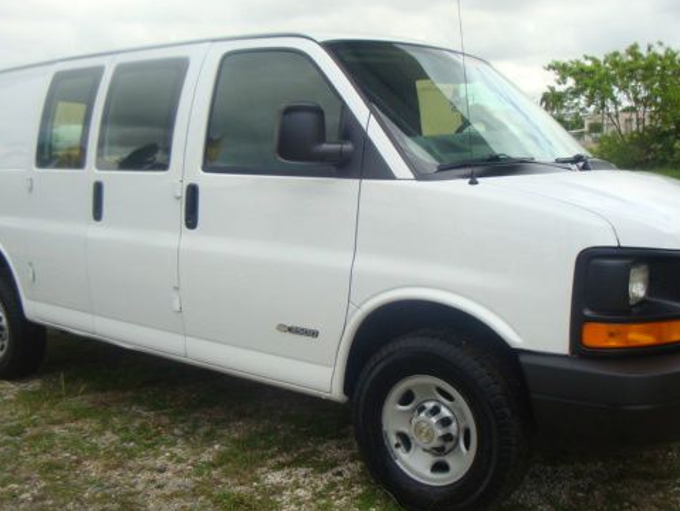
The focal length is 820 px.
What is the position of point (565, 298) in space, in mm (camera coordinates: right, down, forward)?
(832, 160, 2995)

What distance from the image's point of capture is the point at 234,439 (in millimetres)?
4518

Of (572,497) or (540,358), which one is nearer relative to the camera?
(540,358)

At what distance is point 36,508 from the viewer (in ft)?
12.4

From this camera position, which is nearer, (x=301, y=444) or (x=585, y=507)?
(x=585, y=507)

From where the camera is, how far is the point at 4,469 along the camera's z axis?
4.22 meters

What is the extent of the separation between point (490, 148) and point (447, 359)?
109 centimetres

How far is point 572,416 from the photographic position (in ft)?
9.95

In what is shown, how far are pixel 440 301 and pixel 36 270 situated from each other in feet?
10.0

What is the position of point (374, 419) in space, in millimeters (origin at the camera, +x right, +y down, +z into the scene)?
(150, 720, 3574)

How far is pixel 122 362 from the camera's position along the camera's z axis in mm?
6107

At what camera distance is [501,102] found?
431cm

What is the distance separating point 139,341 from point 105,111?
136cm

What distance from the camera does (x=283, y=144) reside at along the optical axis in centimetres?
345

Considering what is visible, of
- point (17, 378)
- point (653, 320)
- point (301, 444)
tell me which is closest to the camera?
point (653, 320)

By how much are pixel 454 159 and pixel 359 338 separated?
905 mm

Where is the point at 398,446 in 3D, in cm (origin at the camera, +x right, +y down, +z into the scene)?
(26, 84, 359)

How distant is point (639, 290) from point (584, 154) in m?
1.52

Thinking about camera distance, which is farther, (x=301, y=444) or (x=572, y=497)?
(x=301, y=444)

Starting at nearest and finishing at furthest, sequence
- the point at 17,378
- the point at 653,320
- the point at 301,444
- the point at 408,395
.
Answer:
the point at 653,320 < the point at 408,395 < the point at 301,444 < the point at 17,378

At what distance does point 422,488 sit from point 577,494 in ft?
2.55

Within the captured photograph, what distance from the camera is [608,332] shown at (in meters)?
2.96

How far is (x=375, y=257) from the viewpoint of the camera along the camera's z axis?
3516 millimetres
